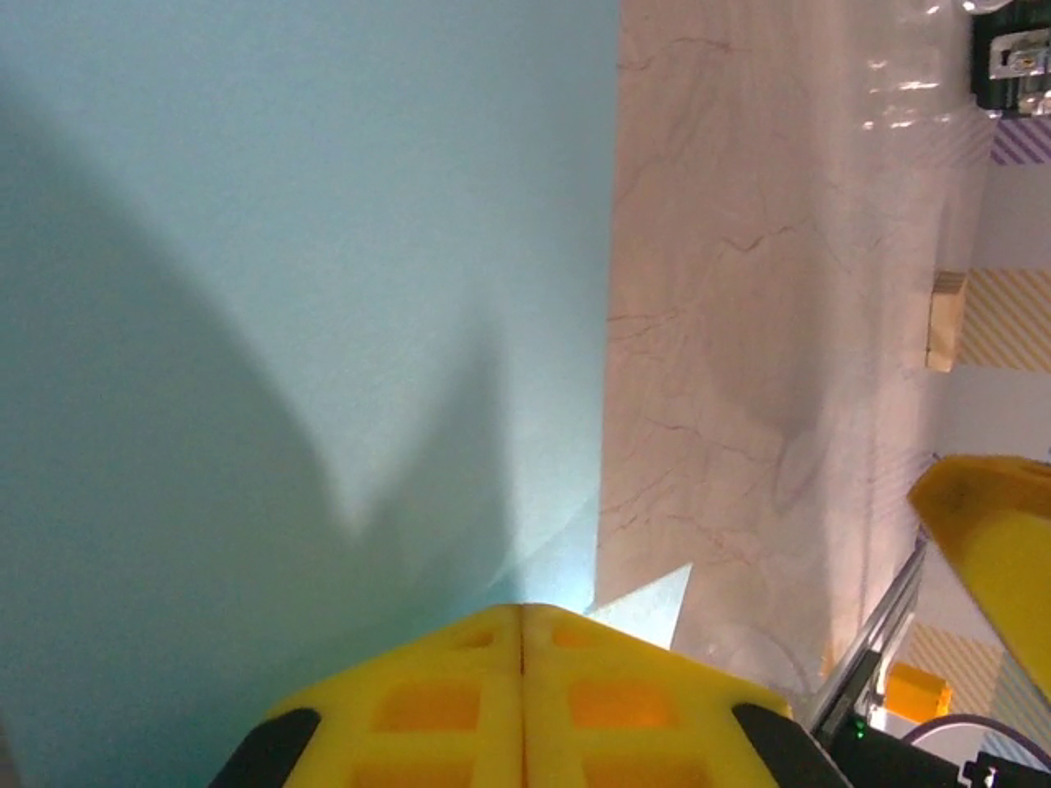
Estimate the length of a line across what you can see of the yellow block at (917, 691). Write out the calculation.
Actual span ~ 4.2 cm
Edges: (908, 717), (926, 671)
Span in the image = sqrt((926 - 908)**2 + (717 - 671)**2) = 49 px
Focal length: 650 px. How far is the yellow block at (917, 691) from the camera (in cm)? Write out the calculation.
Depth = focal length * actual span / span in the image = 650 * 4.2 / 49 = 55.7 cm
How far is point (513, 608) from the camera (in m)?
0.088
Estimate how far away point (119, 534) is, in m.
0.062
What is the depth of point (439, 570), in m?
0.105
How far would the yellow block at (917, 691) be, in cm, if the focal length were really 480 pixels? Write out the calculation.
Depth = focal length * actual span / span in the image = 480 * 4.2 / 49 = 41.1 cm
